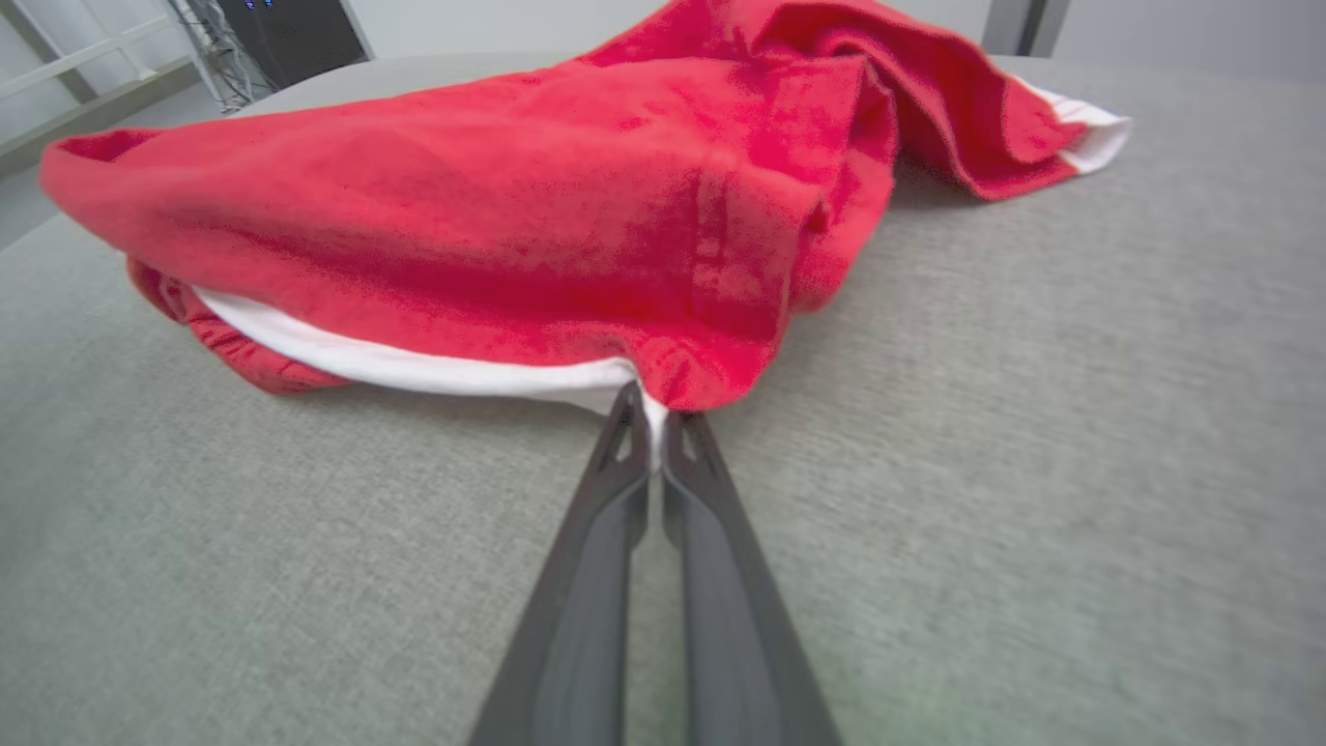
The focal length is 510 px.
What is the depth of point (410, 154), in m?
0.114
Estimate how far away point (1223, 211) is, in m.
0.140
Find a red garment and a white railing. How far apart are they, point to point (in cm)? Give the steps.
Red garment: at (605, 205), depth ≈ 10.6 cm
White railing: at (117, 42), depth ≈ 166.0 cm
Difference in the image plane ≈ 221.5 cm
Depth difference = 166.0 - 10.6 = 155.4 cm
Total distance = sqrt(difference in the image plane^2 + depth difference^2) = sqrt(221.5^2 + 155.4^2) = 270.6 cm
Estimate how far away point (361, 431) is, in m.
0.134
